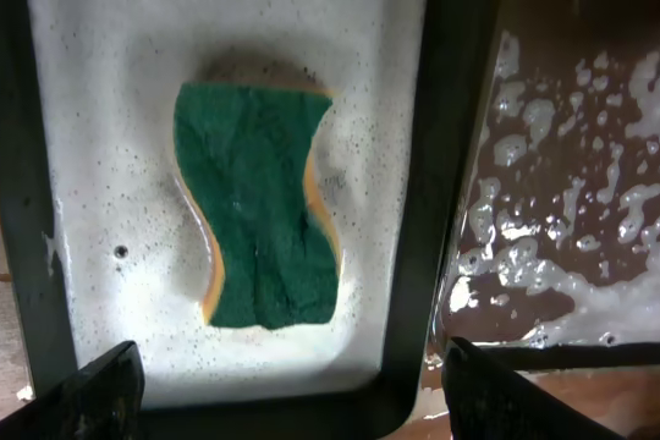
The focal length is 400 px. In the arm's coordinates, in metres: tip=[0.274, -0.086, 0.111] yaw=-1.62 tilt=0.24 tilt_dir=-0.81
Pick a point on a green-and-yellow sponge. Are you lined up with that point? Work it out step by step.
Green-and-yellow sponge: at (259, 208)
Going straight down, the gripper lands at: (264, 239)
Offset right in the image ~ -0.002 m
Offset up in the image ~ 0.015 m
Image right, in the arm's axes = (cos(yaw), sin(yaw)) = (cos(-1.62), sin(-1.62)) = (-0.049, -0.999)
Image up, in the arm's axes = (-sin(yaw), cos(yaw)) = (0.999, -0.049)
Move = offset right * image right + offset up * image up = -0.002 * (-0.049, -0.999) + 0.015 * (0.999, -0.049) = (0.015, 0.001) m
New position = tip + move = (0.274, -0.086) + (0.015, 0.001) = (0.289, -0.085) m
Length of the move = sqrt(0.015**2 + 0.001**2) = 0.015 m
Lined up (within 0.02 m)? 0.015 < 0.02, so yes
